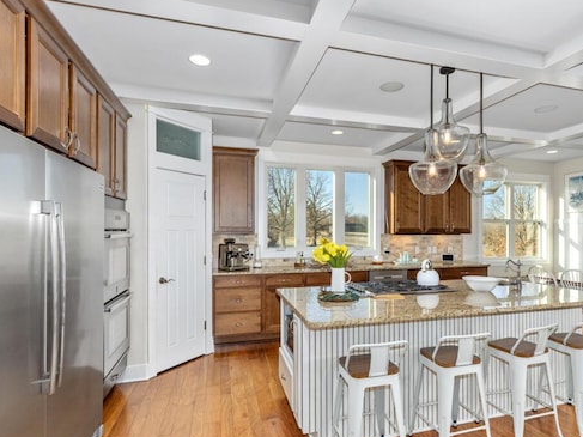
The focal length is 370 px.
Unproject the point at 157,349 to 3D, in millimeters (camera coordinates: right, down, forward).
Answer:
(-1251, 1234, 3553)

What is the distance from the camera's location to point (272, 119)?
152 inches

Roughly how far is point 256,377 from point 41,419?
202cm

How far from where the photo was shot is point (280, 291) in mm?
2914

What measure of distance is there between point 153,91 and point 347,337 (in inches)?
109

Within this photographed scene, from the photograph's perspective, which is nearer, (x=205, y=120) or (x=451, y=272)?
(x=205, y=120)

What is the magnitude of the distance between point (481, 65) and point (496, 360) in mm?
2130

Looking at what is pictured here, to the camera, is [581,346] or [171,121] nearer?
[581,346]

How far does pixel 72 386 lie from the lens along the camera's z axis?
2003 mm

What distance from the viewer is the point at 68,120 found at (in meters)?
2.27

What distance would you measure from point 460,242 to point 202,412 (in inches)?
183

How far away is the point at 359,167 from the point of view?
212 inches

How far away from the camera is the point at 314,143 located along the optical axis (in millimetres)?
5204

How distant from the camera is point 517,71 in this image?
2563 millimetres

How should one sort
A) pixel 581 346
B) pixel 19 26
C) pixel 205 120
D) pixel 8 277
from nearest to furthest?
pixel 8 277, pixel 19 26, pixel 581 346, pixel 205 120

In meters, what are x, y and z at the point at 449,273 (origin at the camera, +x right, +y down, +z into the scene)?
(2.27, 0.79, 5.06)

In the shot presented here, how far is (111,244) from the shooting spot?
294cm

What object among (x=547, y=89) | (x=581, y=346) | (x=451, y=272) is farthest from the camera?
(x=451, y=272)

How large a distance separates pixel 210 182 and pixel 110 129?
4.17 feet

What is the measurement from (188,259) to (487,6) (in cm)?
331

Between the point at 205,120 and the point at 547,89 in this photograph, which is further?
the point at 205,120

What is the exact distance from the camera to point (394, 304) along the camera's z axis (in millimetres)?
2334

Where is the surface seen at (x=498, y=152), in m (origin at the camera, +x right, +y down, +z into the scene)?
(3.18, -1.01, 5.40)
